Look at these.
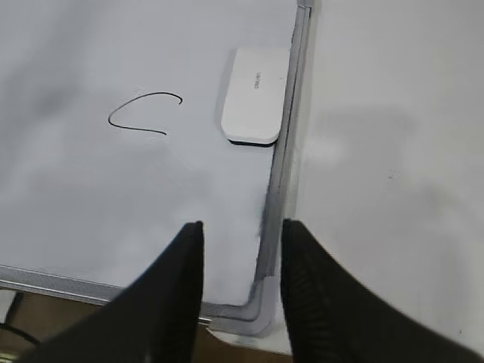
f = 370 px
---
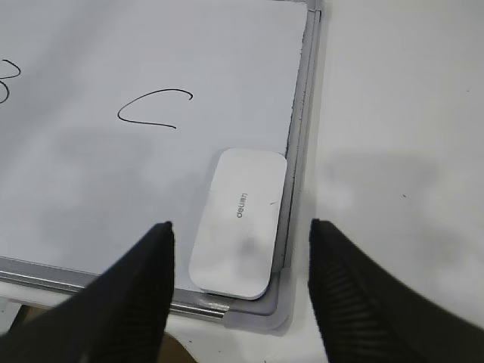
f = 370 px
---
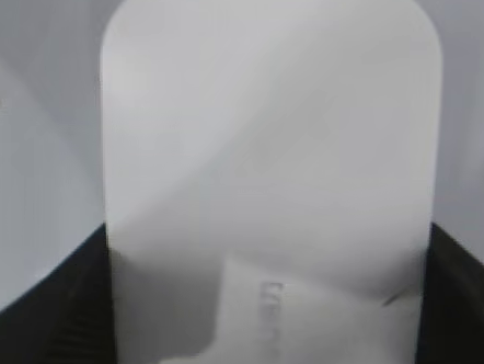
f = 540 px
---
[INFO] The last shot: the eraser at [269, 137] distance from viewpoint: 9.6 centimeters
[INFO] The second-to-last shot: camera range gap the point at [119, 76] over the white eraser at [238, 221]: 15.3 centimeters
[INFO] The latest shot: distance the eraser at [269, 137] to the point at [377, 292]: 3.6 centimeters
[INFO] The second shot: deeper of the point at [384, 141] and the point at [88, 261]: the point at [384, 141]
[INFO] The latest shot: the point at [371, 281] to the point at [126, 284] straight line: 4.6 centimeters
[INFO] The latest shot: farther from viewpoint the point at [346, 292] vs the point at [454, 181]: the point at [454, 181]
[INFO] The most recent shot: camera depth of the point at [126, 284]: 10.6 centimeters
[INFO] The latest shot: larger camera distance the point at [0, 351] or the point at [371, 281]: the point at [371, 281]
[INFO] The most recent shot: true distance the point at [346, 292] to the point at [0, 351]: 5.8 centimeters
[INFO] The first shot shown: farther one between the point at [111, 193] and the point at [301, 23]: the point at [301, 23]
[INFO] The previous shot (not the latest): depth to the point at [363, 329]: 7.8 centimeters
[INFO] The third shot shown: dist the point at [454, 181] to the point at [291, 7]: 6.5 centimeters
